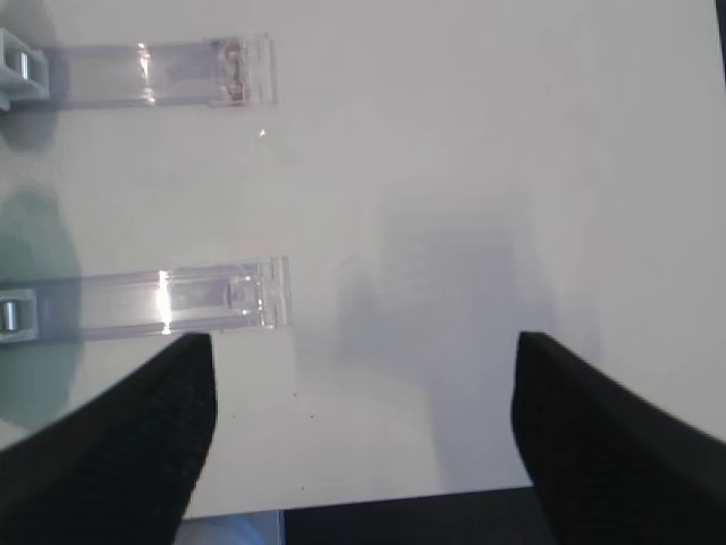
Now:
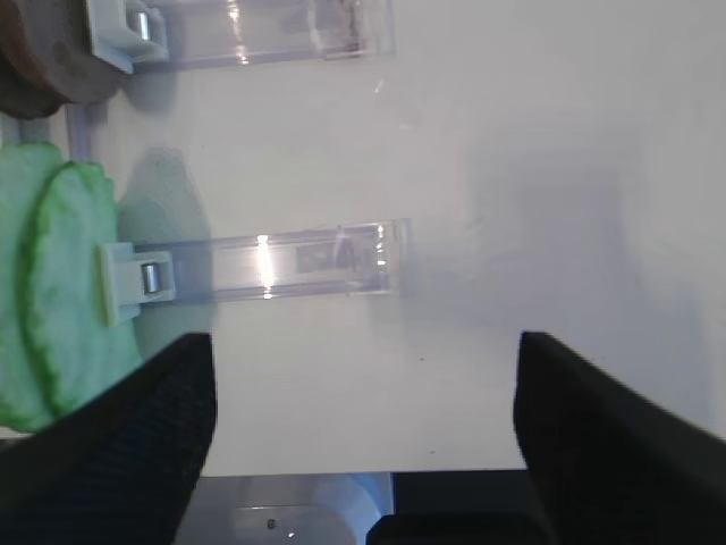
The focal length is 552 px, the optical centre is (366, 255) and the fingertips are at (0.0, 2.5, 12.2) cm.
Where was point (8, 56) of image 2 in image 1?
out of view
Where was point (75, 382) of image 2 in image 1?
out of view
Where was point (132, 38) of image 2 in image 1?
[11, 76]
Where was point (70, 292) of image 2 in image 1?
out of view
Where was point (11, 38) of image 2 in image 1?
out of view
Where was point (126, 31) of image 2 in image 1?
[5, 69]
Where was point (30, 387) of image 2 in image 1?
out of view
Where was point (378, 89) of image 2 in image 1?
[259, 135]
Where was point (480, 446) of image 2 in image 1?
[364, 478]
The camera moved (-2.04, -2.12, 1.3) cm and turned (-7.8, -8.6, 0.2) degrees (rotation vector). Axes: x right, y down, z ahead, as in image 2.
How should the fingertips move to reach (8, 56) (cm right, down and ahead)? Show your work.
Same point in image 1: out of view, so can't triangulate
Depth ≈ 21.6 cm
Right of the camera = (x - centre x) · depth / focal length = (8 - 366) · 21.6 / 552 = -14.0 cm
Down from the camera = (y - centre y) · depth / focal length = (56 - 255) · 21.6 / 552 = -7.8 cm
Offset = (right, down, depth) - fingertips = (-14.0, -7.8, 21.6) - (0.0, 2.5, 12.2) = (-14.0, -10.3, 9.4) cm
Between the fingers? no
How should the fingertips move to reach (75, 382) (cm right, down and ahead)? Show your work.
Same point in image 1: out of view, so can't triangulate
Depth ≈ 21.7 cm
Right of the camera ≈ -11.3 cm
Down from the camera ≈ 4.9 cm
Offset = (right, down, depth) - fingertips = (-11.3, 4.9, 21.7) - (0.0, 2.5, 12.2) = (-11.3, 2.4, 9.5) cm
Between the fingers? no
